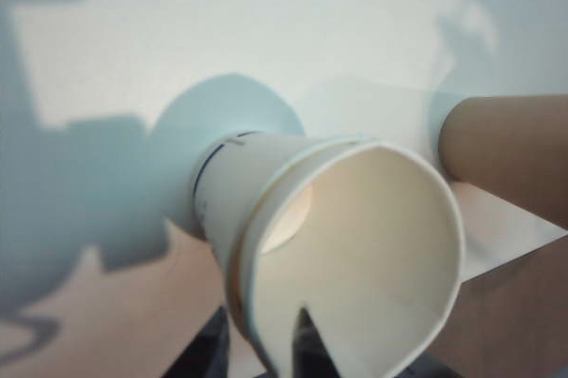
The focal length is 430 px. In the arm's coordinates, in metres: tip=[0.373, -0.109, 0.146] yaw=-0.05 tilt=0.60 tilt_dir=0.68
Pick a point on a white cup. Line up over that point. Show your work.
White cup: pixel (339, 228)
Spot straight below the gripper: (242, 298)
Error right in the picture ≈ 0.068 m
Error up in the picture ≈ -0.008 m, ignoring height (the point only appears above the landing spot because of the viewpoint)
Picture right, in the arm's axes = (cos(yaw), sin(yaw)) = (cos(-0.05), sin(-0.05)) = (0.999, -0.050)
Picture up, in the arm's axes = (-sin(yaw), cos(yaw)) = (0.050, 0.999)
Move = error right × picture right + error up × picture up = 0.068 × (0.999, -0.050) + (-0.008) × (0.050, 0.999) = (0.068, -0.011) m
New position = tip + move = (0.373, -0.109) + (0.068, -0.011) = (0.441, -0.120) m
Distance to move = √(0.068² + (-0.011)²) = 0.069 m
Lined up to begin with (within 0.02 m)? 0.069 ≥ 0.02, so no
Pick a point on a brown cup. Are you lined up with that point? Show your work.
Brown cup: pixel (525, 148)
Spot straight below the gripper: (242, 298)
Error right in the picture ≈ 0.154 m
Error up in the picture ≈ 0.030 m
Picture right, in the arm's axes = (cos(yaw), sin(yaw)) = (cos(-0.05), sin(-0.05)) = (0.999, -0.050)
Picture up, in the arm's axes = (-sin(yaw), cos(yaw)) = (0.050, 0.999)
Move = error right × picture right + error up × picture up = 0.154 × (0.999, -0.050) + 0.030 × (0.050, 0.999) = (0.155, 0.022) m
New position = tip + move = (0.373, -0.109) + (0.155, 0.022) = (0.528, -0.087) m
Distance to move = √(0.155² + 0.022²) = 0.157 m
Lined up (within 0.02 m)? 0.157 ≥ 0.02, so no
